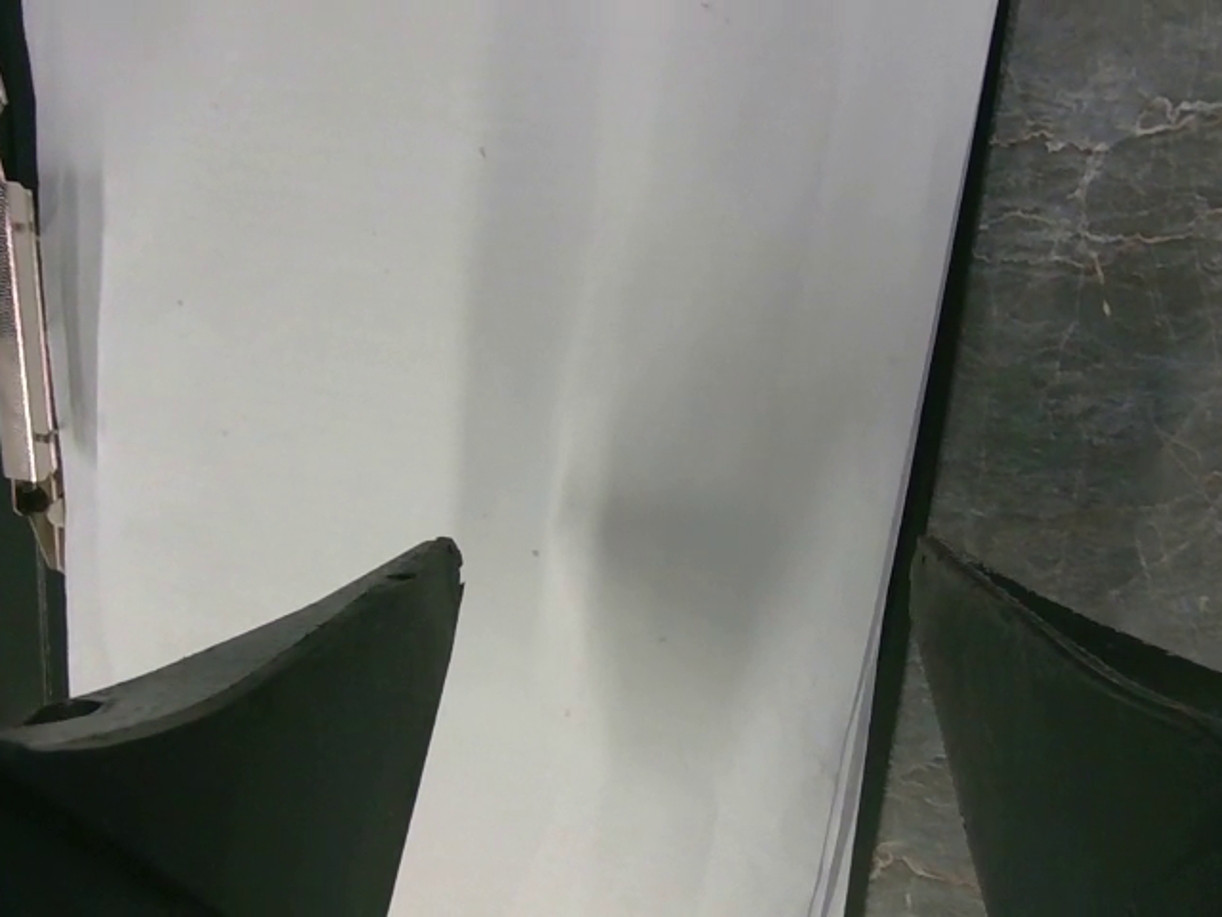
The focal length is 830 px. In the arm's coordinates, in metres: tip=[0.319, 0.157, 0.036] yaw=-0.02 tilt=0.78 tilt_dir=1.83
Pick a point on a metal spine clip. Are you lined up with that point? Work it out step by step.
Metal spine clip: at (16, 306)
Where the gripper would land if it went straight down: (717, 525)
Offset right in the picture ≈ -0.179 m
Offset up in the picture ≈ 0.047 m
Picture right, in the arm's axes = (cos(yaw), sin(yaw)) = (cos(-0.02), sin(-0.02)) = (1.000, -0.020)
Picture up, in the arm's axes = (-sin(yaw), cos(yaw)) = (0.020, 1.000)
Move = offset right * picture right + offset up * picture up = -0.179 * (1.000, -0.020) + 0.047 * (0.020, 1.000) = (-0.178, 0.051) m
Target = tip + move = (0.319, 0.157) + (-0.178, 0.051) = (0.141, 0.208) m
Distance to move = sqrt((-0.178)^2 + 0.051^2) = 0.185 m
Lined up (within 0.02 m)? 0.185 >= 0.02, so no
